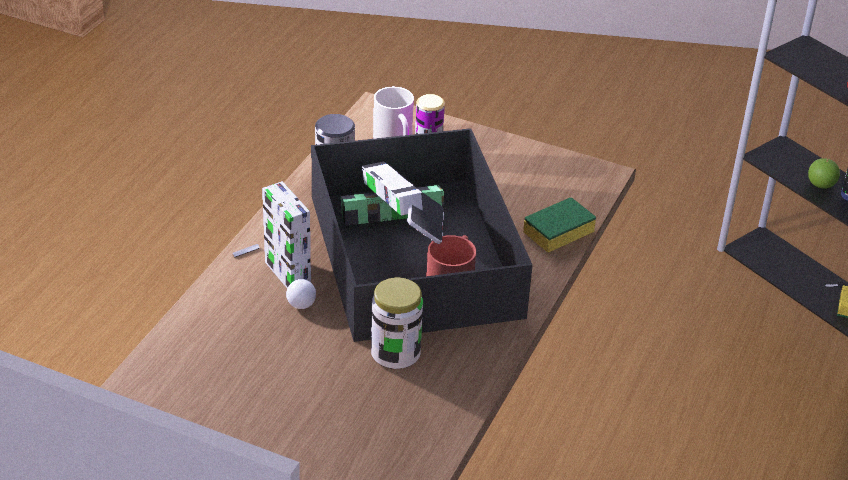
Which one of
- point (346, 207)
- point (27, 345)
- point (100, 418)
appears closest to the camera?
point (100, 418)

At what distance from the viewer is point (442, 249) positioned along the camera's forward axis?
2594 millimetres

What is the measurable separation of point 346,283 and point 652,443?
4.456 feet

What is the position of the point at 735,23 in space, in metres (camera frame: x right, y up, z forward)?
(1.028, 0.715, 4.982)

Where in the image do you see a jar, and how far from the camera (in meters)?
(396,323), 2.390 meters

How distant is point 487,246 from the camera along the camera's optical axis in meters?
2.710

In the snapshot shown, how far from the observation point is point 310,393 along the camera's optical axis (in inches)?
94.87

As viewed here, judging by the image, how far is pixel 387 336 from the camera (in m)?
2.411

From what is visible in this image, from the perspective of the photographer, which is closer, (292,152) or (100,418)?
(100,418)

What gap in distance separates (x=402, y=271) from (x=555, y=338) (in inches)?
51.58

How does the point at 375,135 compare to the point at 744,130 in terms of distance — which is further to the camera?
the point at 744,130

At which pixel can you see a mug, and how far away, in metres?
(393,112), 2.888 metres

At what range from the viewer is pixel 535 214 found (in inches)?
107.67

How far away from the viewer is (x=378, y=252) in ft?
8.811

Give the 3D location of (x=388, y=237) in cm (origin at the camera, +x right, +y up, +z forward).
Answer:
(-6.4, 0.4, 271.9)

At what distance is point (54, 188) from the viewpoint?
4299 millimetres

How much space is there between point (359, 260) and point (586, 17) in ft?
8.438

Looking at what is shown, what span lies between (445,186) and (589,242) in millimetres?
301

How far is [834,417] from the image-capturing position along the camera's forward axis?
3701 millimetres
